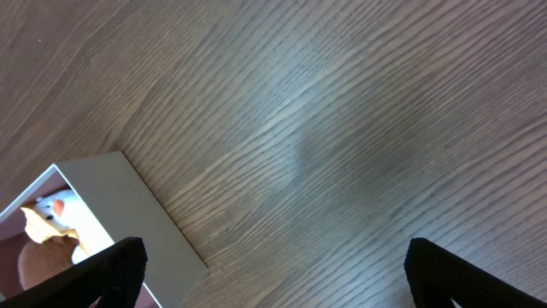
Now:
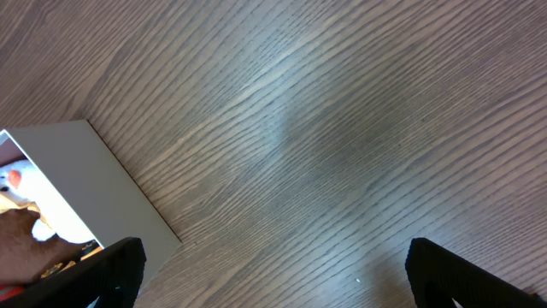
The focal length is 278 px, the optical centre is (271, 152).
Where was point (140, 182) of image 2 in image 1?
[169, 209]
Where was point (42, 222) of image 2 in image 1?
[80, 249]
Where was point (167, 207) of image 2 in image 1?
[194, 233]
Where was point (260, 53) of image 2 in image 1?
[282, 86]
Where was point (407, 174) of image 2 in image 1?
[432, 200]
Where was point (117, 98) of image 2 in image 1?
[149, 131]
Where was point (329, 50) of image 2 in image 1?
[349, 81]
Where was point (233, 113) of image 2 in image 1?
[258, 143]
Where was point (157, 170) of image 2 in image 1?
[186, 198]
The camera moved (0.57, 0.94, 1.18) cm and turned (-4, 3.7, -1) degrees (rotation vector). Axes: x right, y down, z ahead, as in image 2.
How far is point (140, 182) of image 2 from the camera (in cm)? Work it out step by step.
Match in image 1: (169, 209)
Lens distortion: small
With the camera's turn undone = (169, 209) rotated by (4, -3.7, 1) degrees = (149, 188)
Shift in x = 149 − 140 = 9 px, too small to triangulate
Estimated depth ≈ 34.0 cm
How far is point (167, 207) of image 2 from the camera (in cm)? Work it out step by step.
Match in image 1: (194, 233)
Lens distortion: small
With the camera's turn undone = (194, 233) rotated by (4, -3.7, 1) degrees = (175, 212)
Shift in x = 175 − 167 = 8 px, too small to triangulate
Estimated depth ≈ 34.3 cm
